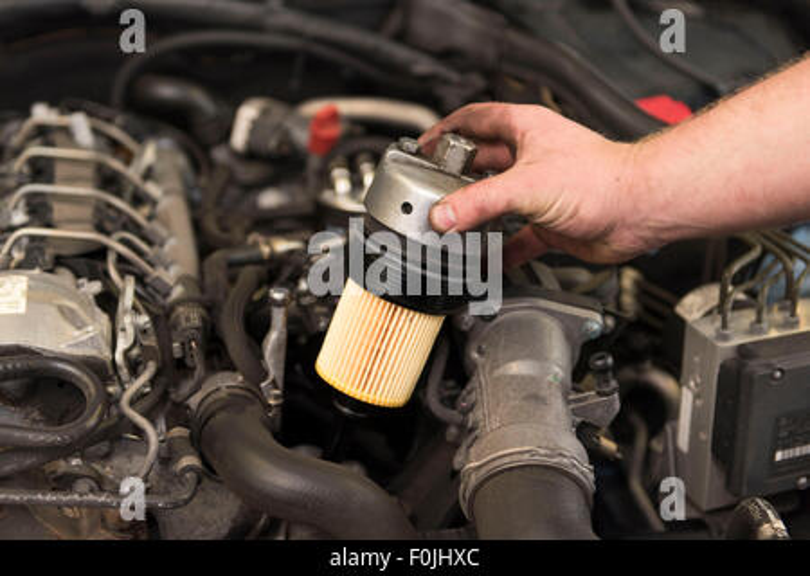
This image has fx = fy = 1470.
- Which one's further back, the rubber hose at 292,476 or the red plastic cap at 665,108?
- The red plastic cap sits farther back.
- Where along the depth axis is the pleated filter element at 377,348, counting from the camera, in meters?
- The pleated filter element at 377,348 sits about 0.900 meters away.
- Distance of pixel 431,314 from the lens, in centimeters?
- Estimated at 88.9 centimeters.
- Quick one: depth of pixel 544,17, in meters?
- It's about 1.265 meters away.
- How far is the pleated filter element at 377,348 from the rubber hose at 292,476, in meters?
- Just about 0.095 meters.
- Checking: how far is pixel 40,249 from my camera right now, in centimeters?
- The depth is 100.6 centimeters.
